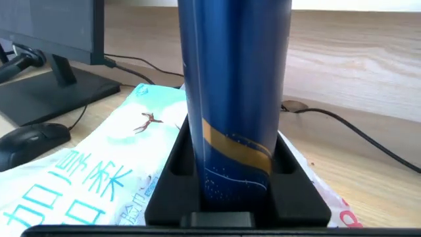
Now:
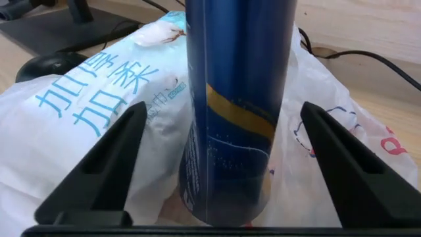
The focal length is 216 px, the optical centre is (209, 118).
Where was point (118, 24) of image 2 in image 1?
[100, 87]
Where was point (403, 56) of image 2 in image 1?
[364, 107]
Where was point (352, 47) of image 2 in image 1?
[319, 99]
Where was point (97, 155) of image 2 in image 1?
out of view
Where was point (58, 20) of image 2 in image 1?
[43, 84]
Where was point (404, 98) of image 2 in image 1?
[366, 153]
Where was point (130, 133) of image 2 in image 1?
out of view
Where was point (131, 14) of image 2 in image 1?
[113, 73]
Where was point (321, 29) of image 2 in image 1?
[289, 84]
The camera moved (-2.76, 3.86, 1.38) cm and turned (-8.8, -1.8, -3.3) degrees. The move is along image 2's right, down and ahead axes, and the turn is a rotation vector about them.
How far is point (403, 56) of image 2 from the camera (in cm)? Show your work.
Same point in image 1: (364, 107)
Lens distortion: small
With the camera's turn undone = (364, 107) rotated by (8.8, 1.8, 3.3) degrees = (379, 82)
Parallax in y = 82 - 56 = 26 px
Pixels from centre = 82 - 118 = -36 px
Depth = (focal length · move down - pixels from centre · move ahead) / parallax = (216 · 3.86 - (-36) · 1.38) / 26 = (833.76 - (-49.68)) / 26 = 883.44 / 26 = 34.0 cm
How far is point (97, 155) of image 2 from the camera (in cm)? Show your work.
Same point in image 1: out of view, so can't triangulate
Depth by eye ≈ 8.4 cm
